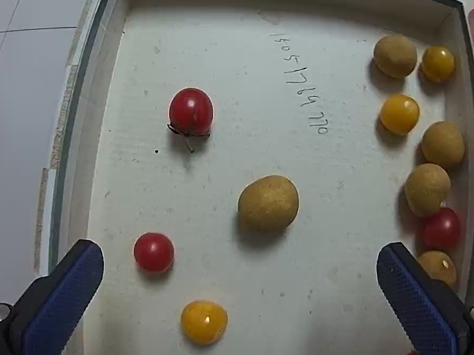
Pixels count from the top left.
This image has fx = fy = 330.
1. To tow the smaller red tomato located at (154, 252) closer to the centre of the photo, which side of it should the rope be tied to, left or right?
right
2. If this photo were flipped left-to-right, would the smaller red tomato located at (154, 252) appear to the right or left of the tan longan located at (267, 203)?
right
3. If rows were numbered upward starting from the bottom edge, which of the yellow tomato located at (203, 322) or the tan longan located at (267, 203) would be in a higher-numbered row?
the tan longan
